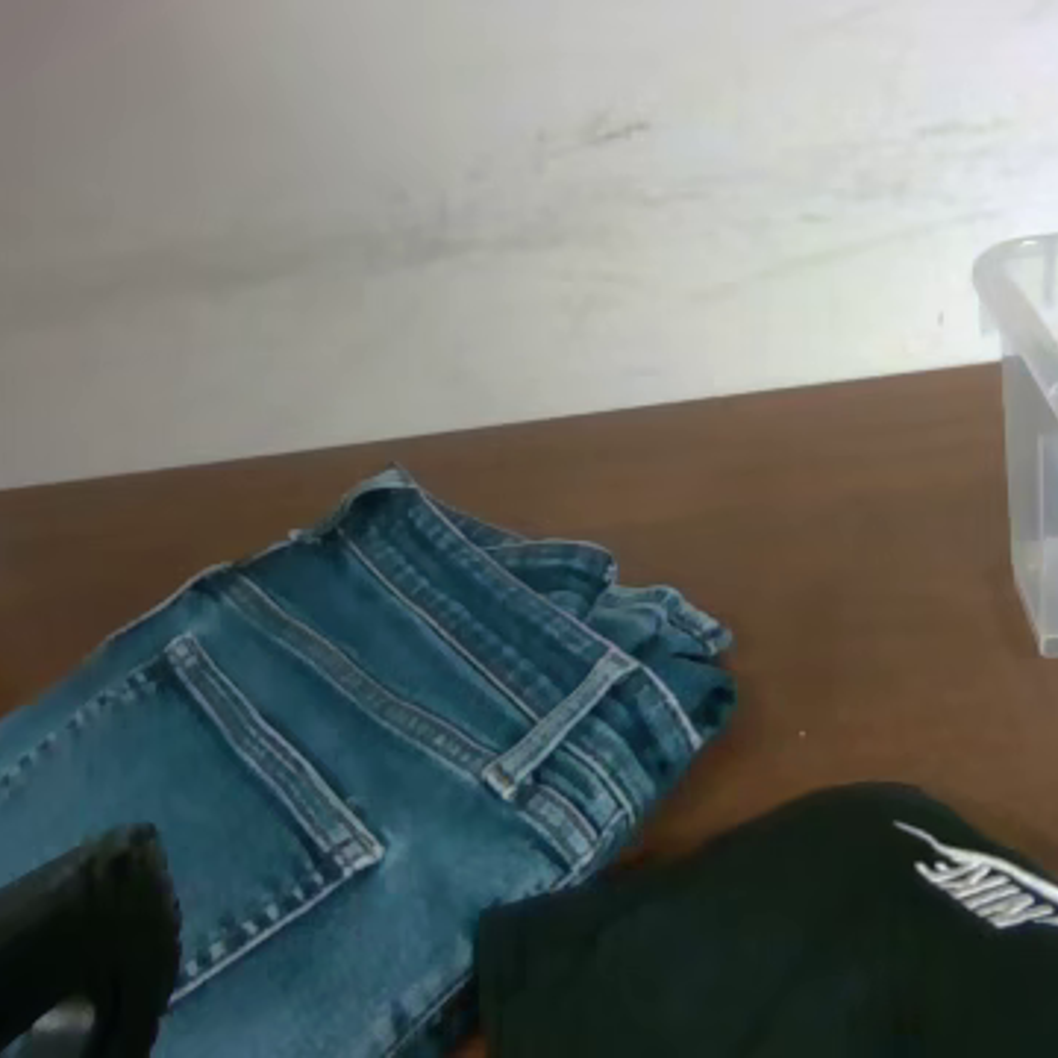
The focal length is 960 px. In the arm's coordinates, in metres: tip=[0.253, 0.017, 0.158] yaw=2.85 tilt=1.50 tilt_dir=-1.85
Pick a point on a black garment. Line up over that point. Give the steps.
Black garment: pixel (783, 944)
Going straight down, the gripper lands: below the picture
Error right in the picture ≈ 0.016 m
Error up in the picture ≈ 0.084 m
Picture right, in the arm's axes = (cos(yaw), sin(yaw)) = (cos(2.85), sin(2.85)) = (-0.958, 0.287)
Picture up, in the arm's axes = (-sin(yaw), cos(yaw)) = (-0.287, -0.958)
Move = error right × picture right + error up × picture up = 0.016 × (-0.958, 0.287) + 0.084 × (-0.287, -0.958) = (-0.039, -0.076) m
Target = tip + move = (0.253, 0.017) + (-0.039, -0.076) = (0.214, -0.059) m
Length of the move = √((-0.039)² + (-0.076)²) = 0.085 m
Lined up to begin with (within 0.02 m)? 0.085 ≥ 0.02, so no
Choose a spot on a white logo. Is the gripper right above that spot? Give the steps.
White logo: pixel (985, 883)
Going straight down, the gripper lands: below the picture
Error right in the picture ≈ 0.065 m
Error up in the picture ≈ 0.089 m
Picture right, in the arm's axes = (cos(yaw), sin(yaw)) = (cos(2.85), sin(2.85)) = (-0.958, 0.287)
Picture up, in the arm's axes = (-sin(yaw), cos(yaw)) = (-0.287, -0.958)
Move = error right × picture right + error up × picture up = 0.065 × (-0.958, 0.287) + 0.089 × (-0.287, -0.958) = (-0.088, -0.067) m
Target = tip + move = (0.253, 0.017) + (-0.088, -0.067) = (0.165, -0.050) m
Length of the move = √((-0.088)² + (-0.067)²) = 0.111 m
Lined up (within 0.02 m)? 0.111 ≥ 0.02, so no
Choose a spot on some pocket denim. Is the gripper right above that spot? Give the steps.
Pocket denim: pixel (398, 718)
Going straight down, the gripper lands: below the picture
Error right in the picture ≈ -0.106 m
Error up in the picture ≈ 0.189 m
Picture right, in the arm's axes = (cos(yaw), sin(yaw)) = (cos(2.85), sin(2.85)) = (-0.958, 0.287)
Picture up, in the arm's axes = (-sin(yaw), cos(yaw)) = (-0.287, -0.958)
Move = error right × picture right + error up × picture up = -0.106 × (-0.958, 0.287) + 0.189 × (-0.287, -0.958) = (0.047, -0.211) m
Target = tip + move = (0.253, 0.017) + (0.047, -0.211) = (0.300, -0.194) m
Length of the move = √(0.047² + (-0.211)²) = 0.216 m
Lined up (within 0.02 m)? 0.216 ≥ 0.02, so no
